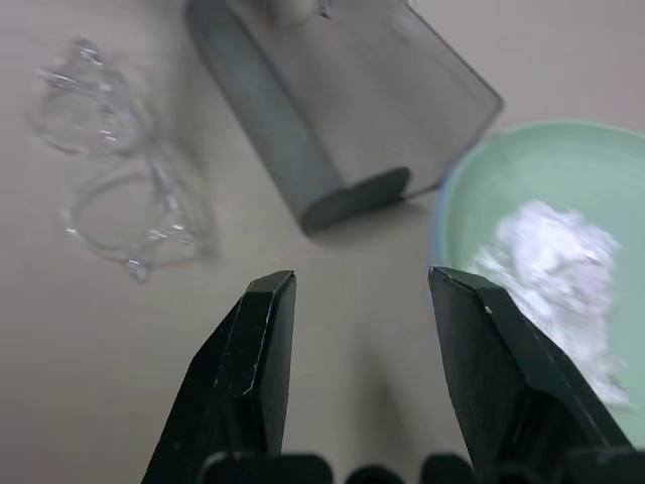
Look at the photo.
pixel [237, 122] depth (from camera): 22.0 cm
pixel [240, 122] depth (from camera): 20.5 cm
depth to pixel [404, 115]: 23.0 cm
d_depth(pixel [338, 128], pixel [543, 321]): 6.0 cm
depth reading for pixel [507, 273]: 16.5 cm
